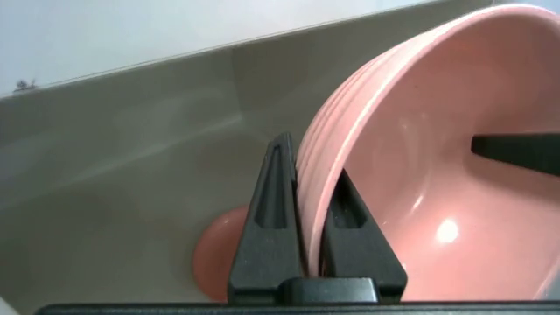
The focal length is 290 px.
(1) If I'm looking through this camera, how far away is the spot at pixel (491, 276) (centimetres)? Roughly is fine.
Solution: The spot at pixel (491, 276) sits about 15 centimeters away.
(2) What's the z-distance of the spot at pixel (466, 168) from the camera (centimetres)? Roughly is fine.
Solution: 17 centimeters from the camera.
(3) Measure the straight-line distance from the spot at pixel (387, 161) to the spot at pixel (500, 263). Use centimetres. Roughly is fine.
Solution: It comes to 8 centimeters.
(4) Range to the spot at pixel (479, 269) (centimetres)? Roughly is fine.
Solution: The depth is 15 centimeters.
